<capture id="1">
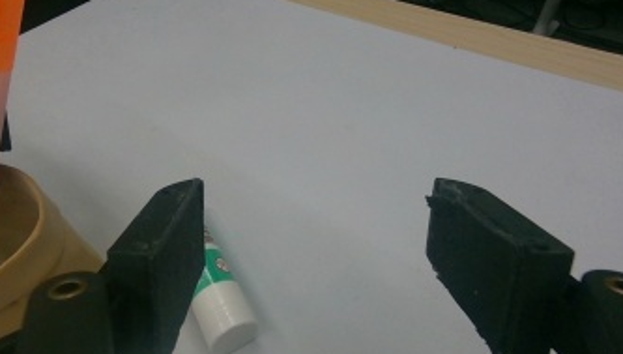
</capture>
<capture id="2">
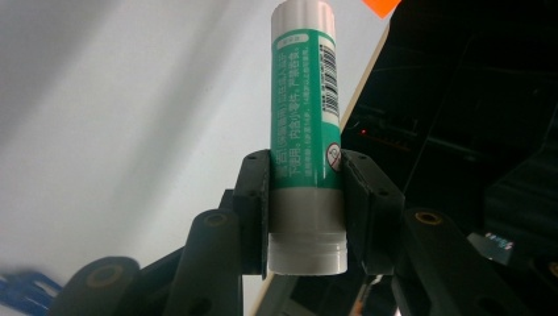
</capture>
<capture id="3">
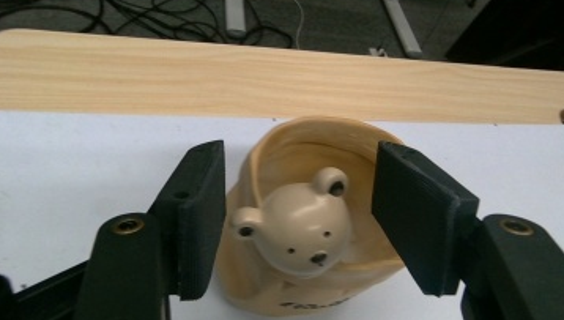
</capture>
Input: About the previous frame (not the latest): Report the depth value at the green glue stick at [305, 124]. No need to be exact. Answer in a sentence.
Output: It's 3 in away.
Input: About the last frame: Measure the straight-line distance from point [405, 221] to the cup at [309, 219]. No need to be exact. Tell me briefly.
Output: Straight line: 1 in.
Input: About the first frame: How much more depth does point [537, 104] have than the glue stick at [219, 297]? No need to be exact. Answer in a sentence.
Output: I'd say 5 in.
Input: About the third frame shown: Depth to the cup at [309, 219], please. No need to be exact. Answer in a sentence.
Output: It's roughly 4 in from the lens.
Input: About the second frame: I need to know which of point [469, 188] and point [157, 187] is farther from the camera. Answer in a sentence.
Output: My answer is point [469, 188].
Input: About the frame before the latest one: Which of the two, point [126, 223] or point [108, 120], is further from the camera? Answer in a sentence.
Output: Point [126, 223] is more distant.
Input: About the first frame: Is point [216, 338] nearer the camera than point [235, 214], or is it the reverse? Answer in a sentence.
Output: Point [216, 338] is closer to the camera.
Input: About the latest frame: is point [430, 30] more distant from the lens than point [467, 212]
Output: Yes.
